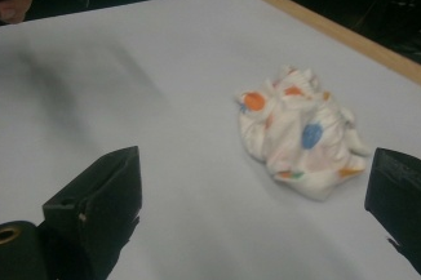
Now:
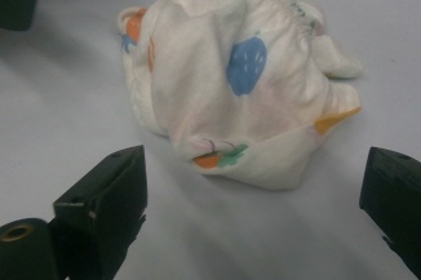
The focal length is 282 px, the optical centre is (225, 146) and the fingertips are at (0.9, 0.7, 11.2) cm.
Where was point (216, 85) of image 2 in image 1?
[296, 142]
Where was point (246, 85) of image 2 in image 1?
[308, 145]
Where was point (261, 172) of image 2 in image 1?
[309, 186]
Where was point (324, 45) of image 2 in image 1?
[351, 135]
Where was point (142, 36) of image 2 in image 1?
[265, 111]
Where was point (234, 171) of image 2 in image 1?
[296, 182]
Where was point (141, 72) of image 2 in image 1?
[259, 127]
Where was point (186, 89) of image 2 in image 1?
[282, 140]
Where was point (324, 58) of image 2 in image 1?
[350, 141]
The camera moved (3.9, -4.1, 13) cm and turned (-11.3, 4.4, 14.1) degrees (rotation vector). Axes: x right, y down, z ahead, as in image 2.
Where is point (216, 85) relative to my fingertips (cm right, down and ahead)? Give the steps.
Match in image 1: (296, 142)
Lens distortion: small
Corrected for the turn = (296, 142) rotated by (11.3, -4.4, -14.1) degrees = (265, 72)
Shift in x = 265 - 216 = 49 px
Pixels from centre = 265 - 225 = 40 px
Depth = (focal length * move right - pixels from centre * move ahead) / shift = (282 * 3.9 - 40 * 13) / 49 = (1099.8 - 520) / 49 = 579.8 / 49 = 11.8 cm
Right of the camera = (x - centre x) * depth / focal length = (216 - 225) * 11.8 / 282 = -0.4 cm
Down from the camera = (y - centre y) * depth / focal length = (85 - 146) * 11.8 / 282 = -2.6 cm
From the fingertips = (right, down, depth) - fingertips = (-0.4, -2.6, 11.8) - (0.9, 0.7, 11.2) = (-1.3, -3.3, 0.6) cm
Would closing now pinch that exact spot? no
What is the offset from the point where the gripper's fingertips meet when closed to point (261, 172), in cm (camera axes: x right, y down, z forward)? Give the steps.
Match in image 1: (309, 186)
Lens distortion: small
Corrected for the turn = (309, 186) rotated by (11.3, -4.4, -14.1) degrees = (286, 112)
Shift in y = 112 - 172 = -60 px
Pixels from centre = 112 - 146 = -34 px
Depth = (focal length * move down - pixels from centre * move ahead) / shift = (282 * (-4.1) - (-34) * 13) / (-60) = (-1156.2 - (-442)) / (-60) = -714.2 / (-60) = 11.9 cm
Right of the camera = (x - centre x) * depth / focal length = (261 - 225) * 11.9 / 282 = 1.5 cm
Down from the camera = (y - centre y) * depth / focal length = (172 - 146) * 11.9 / 282 = 1.1 cm
From the fingertips = (right, down, depth) - fingertips = (1.5, 1.1, 11.9) - (0.9, 0.7, 11.2) = (0.6, 0.4, 0.7) cm
Would closing now pinch that exact spot? maybe
